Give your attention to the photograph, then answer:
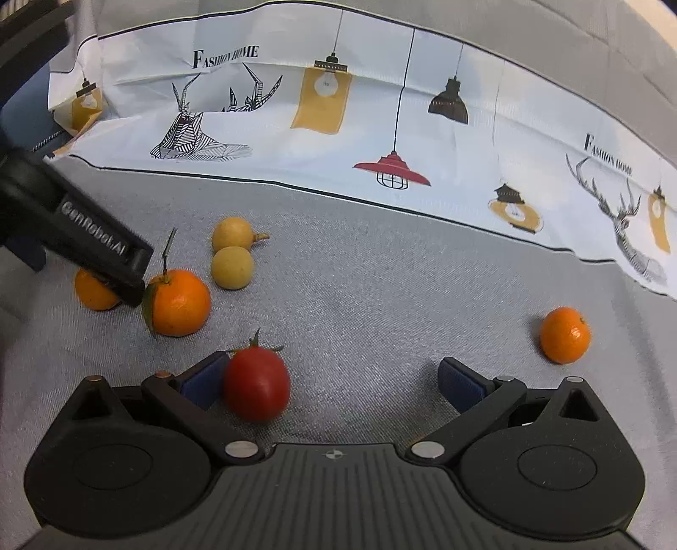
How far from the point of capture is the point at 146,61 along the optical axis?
0.320m

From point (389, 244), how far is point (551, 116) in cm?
37.1

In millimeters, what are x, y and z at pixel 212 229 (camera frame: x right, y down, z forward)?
(-91, -40, 220)

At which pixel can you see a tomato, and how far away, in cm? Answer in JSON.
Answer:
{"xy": [257, 385], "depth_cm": 12.4}

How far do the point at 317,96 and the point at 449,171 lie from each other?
19.2 centimetres

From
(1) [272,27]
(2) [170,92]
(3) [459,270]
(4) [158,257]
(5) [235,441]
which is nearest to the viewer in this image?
(5) [235,441]

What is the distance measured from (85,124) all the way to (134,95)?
91 millimetres

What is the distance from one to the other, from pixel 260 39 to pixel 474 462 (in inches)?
17.34

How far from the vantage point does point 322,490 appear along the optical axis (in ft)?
0.153

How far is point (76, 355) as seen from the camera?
13.3 cm

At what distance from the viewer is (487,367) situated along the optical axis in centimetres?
16.5

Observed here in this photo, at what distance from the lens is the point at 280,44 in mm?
305

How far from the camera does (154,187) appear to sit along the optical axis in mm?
254

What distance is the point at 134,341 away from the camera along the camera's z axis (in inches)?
5.88

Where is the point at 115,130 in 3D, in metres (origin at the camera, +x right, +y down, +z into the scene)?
(-0.312, -0.217, 0.329)

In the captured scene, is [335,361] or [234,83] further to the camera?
[234,83]

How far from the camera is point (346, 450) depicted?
5.8 cm

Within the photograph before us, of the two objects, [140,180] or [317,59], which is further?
[317,59]
